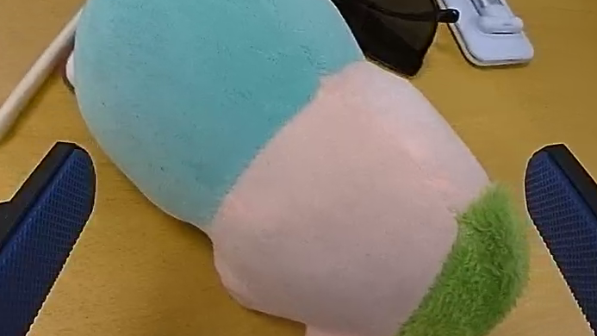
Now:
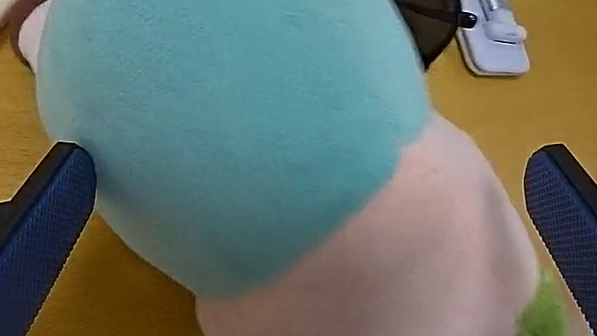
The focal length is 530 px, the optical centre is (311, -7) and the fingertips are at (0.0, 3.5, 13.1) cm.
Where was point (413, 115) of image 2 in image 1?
[328, 58]
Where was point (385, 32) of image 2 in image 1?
[301, 2]
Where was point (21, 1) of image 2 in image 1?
[66, 45]
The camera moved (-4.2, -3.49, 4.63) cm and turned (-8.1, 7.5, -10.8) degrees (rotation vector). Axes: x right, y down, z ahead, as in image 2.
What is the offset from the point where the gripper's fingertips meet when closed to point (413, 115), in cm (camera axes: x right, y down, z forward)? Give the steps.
In image 1: (328, 58)
Lens distortion: small
With the camera's turn undone = (328, 58) rotated by (8.1, -7.5, 10.8) degrees = (253, -21)
Parallax in x = 253 - 413 = -160 px
Pixels from centre = 253 - 311 = -58 px
Depth = (focal length × move right - pixels from centre × move ahead) / parallax = (530 × (-4.2) - (-58) × 4.63) / (-160) = (-2226 - (-268.54)) / (-160) = -1957.46 / (-160) = 12.2 cm
Right of the camera = (x - centre x) × depth / focal length = (413 - 311) × 12.2 / 530 = 2.3 cm
Down from the camera = (y - centre y) × depth / focal length = (115 - (-7)) × 12.2 / 530 = 2.8 cm
From the fingertips = (right, down, depth) - fingertips = (2.3, 2.8, 12.2) - (0.0, 3.5, 13.1) = (2.3, -0.7, -0.9) cm
Would closing now pinch that exact spot? maybe
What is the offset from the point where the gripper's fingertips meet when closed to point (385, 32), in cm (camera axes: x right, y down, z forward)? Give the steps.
In image 1: (301, 2)
Lens distortion: small
With the camera's turn undone = (301, 2) rotated by (8.1, -7.5, 10.8) degrees = (237, -82)
Parallax in x = 237 - 385 = -148 px
Pixels from centre = 237 - 311 = -74 px
Depth = (focal length × move right - pixels from centre × move ahead) / parallax = (530 × (-4.2) - (-74) × 4.63) / (-148) = (-2226 - (-342.62)) / (-148) = -1883.38 / (-148) = 12.7 cm
Right of the camera = (x - centre x) × depth / focal length = (385 - 311) × 12.7 / 530 = 1.8 cm
Down from the camera = (y - centre y) × depth / focal length = (32 - (-7)) × 12.7 / 530 = 0.9 cm
From the fingertips = (right, down, depth) - fingertips = (1.8, 0.9, 12.7) - (0.0, 3.5, 13.1) = (1.8, -2.6, -0.4) cm
Would closing now pinch that exact spot? no
